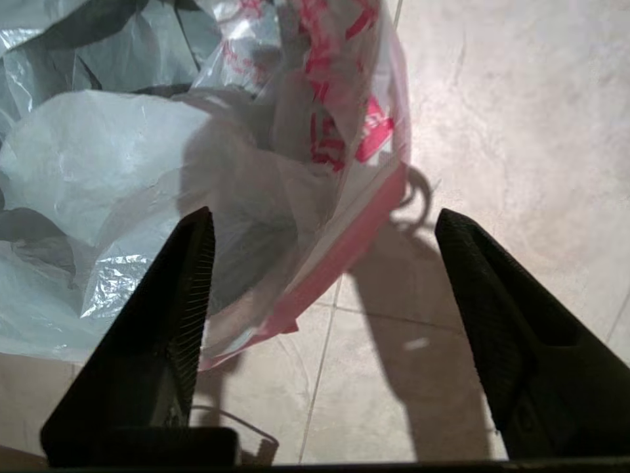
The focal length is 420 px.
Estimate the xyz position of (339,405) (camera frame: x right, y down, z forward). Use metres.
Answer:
(0.030, 0.207, 0.516)

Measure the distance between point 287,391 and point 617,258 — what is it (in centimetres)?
39.3

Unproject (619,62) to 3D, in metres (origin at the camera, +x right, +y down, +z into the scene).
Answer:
(0.279, -0.160, 0.396)

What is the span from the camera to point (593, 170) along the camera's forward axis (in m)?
0.425

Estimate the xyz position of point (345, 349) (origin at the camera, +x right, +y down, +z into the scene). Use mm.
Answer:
(35, 131, 494)

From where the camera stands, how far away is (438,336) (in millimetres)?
484

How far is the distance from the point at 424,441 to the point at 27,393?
51.5cm

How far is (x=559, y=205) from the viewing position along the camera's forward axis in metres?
0.436

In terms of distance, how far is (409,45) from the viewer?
15.78 inches

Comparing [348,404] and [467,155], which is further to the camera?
[348,404]

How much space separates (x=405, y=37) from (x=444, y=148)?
0.113 metres

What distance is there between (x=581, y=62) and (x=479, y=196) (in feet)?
0.488

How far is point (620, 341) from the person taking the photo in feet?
1.555

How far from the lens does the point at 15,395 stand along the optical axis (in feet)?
1.755

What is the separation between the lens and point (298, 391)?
0.514 meters

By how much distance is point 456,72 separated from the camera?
405mm

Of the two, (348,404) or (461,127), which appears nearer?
(461,127)

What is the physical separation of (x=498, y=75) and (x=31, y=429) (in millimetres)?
712

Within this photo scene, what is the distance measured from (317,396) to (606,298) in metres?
0.339

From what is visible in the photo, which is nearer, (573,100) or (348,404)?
(573,100)

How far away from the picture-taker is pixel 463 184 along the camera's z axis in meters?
0.435
